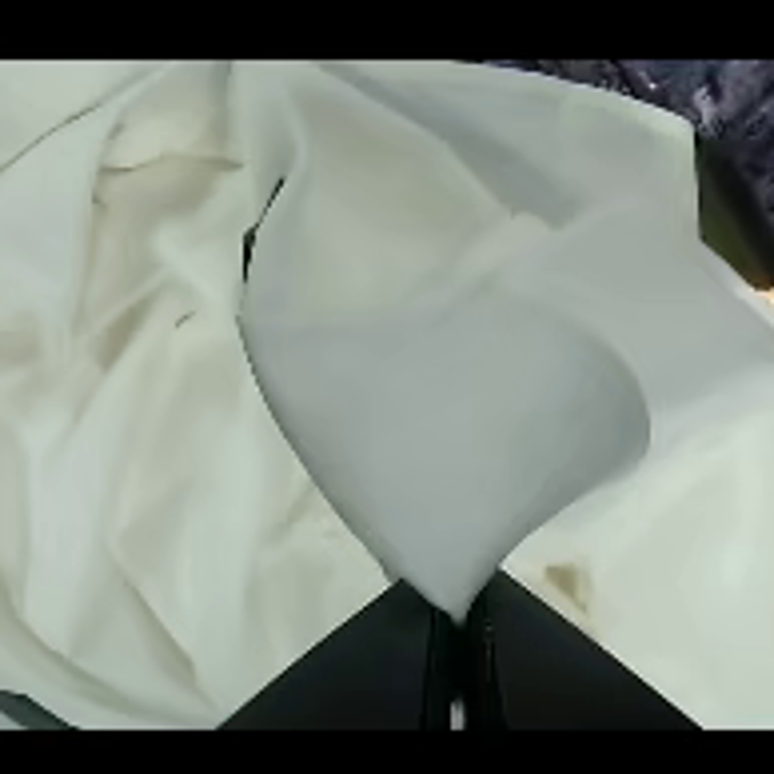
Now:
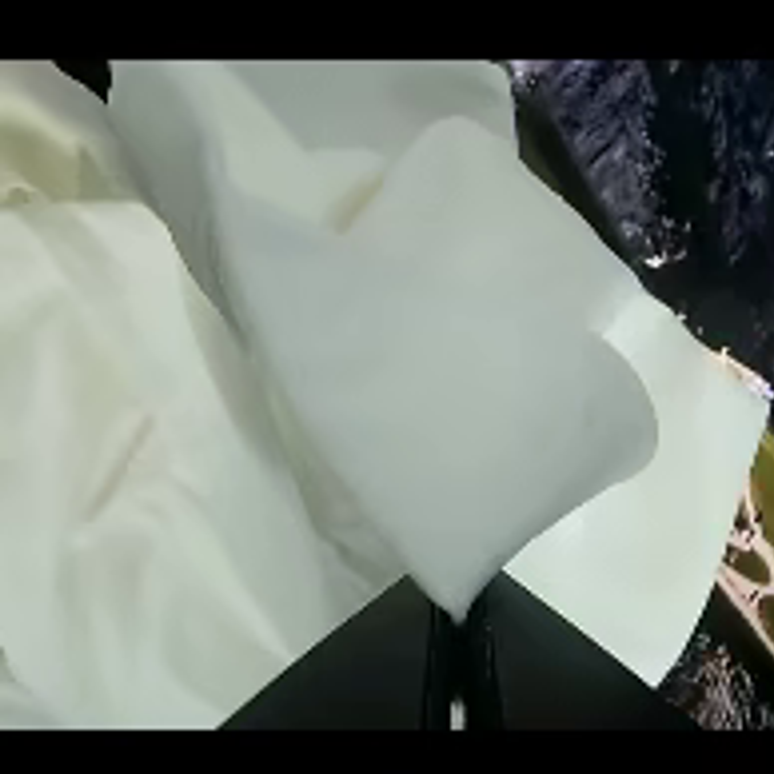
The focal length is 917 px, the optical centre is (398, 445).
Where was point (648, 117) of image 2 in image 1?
out of view
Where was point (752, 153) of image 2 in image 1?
out of view
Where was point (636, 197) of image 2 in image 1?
out of view
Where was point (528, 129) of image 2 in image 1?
[710, 174]
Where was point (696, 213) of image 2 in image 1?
out of view
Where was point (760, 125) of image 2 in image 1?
out of view
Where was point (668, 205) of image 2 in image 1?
out of view
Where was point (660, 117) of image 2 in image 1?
out of view
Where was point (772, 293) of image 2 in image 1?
out of view
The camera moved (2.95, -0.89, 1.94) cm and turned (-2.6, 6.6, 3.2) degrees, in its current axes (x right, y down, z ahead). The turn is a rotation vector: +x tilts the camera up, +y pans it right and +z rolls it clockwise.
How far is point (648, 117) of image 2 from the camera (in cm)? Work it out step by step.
Same point in image 1: out of view, so can't triangulate
Depth by eye ≈ 42.5 cm
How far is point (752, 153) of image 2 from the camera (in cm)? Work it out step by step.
Same point in image 1: out of view, so can't triangulate
Depth by eye ≈ 43.7 cm
